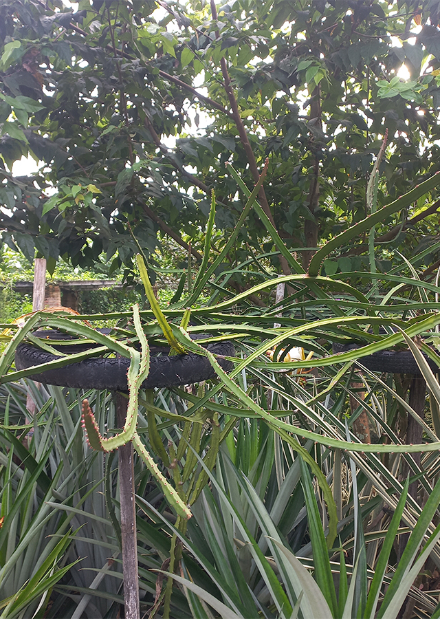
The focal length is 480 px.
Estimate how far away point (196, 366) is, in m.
1.290
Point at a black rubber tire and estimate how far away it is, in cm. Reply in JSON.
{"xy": [120, 366], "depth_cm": 122.6}
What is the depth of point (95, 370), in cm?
122.0
